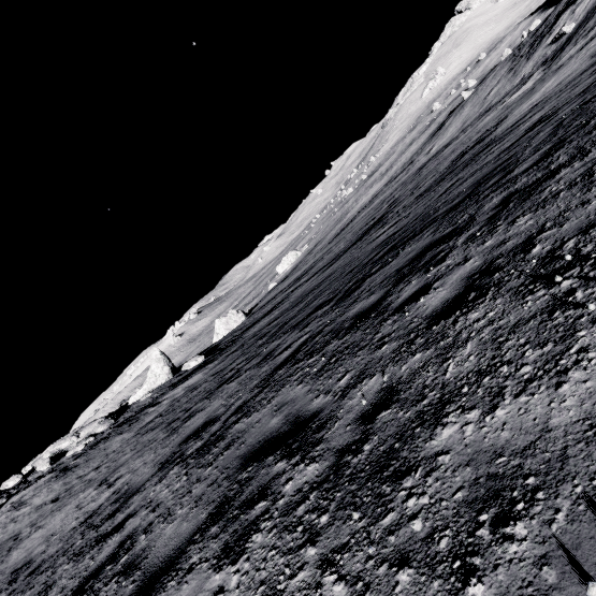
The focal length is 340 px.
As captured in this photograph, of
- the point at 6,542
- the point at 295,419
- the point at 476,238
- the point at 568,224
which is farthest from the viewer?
the point at 6,542

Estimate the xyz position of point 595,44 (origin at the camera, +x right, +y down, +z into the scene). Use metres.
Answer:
(13.69, -11.67, 15.03)

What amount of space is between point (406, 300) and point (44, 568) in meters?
8.74

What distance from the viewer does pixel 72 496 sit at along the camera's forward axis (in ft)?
36.3

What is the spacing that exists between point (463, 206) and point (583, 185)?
356 centimetres

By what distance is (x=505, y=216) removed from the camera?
452 centimetres

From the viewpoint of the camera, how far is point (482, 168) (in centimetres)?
1007

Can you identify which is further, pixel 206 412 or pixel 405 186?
pixel 405 186

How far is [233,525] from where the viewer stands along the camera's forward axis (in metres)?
3.05

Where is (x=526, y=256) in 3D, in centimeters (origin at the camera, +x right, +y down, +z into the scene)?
(217, -40, 317)

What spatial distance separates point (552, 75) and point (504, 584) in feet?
78.3

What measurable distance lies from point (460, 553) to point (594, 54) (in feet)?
68.7

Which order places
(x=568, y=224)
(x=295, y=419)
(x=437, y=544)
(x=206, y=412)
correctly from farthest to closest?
1. (x=206, y=412)
2. (x=295, y=419)
3. (x=568, y=224)
4. (x=437, y=544)

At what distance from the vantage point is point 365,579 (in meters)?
1.69

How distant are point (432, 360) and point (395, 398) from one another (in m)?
0.45

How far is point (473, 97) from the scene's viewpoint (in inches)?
1569

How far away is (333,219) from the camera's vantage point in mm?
78008

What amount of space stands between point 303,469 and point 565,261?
2717 mm

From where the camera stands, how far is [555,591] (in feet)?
3.75

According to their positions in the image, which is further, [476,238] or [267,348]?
[267,348]

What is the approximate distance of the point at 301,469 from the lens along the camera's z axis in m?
2.98

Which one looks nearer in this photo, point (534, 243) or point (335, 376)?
point (534, 243)

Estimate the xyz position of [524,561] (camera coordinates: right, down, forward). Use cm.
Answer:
(84, 97, 127)
